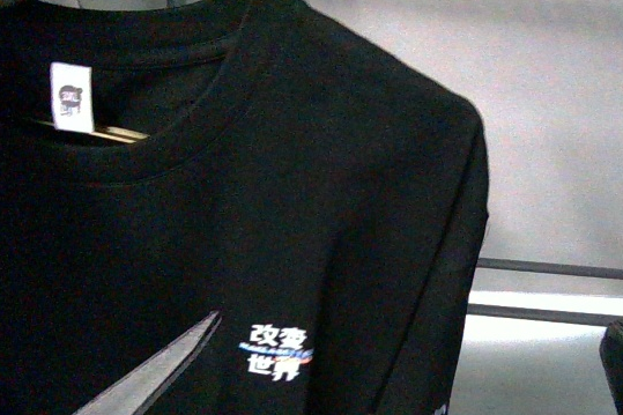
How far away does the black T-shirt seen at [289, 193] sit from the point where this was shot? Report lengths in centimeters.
Maybe 25.2 cm.
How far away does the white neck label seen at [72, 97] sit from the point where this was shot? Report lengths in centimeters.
Maybe 23.0 cm.
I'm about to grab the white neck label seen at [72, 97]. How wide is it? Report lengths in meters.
Close to 0.020 m.
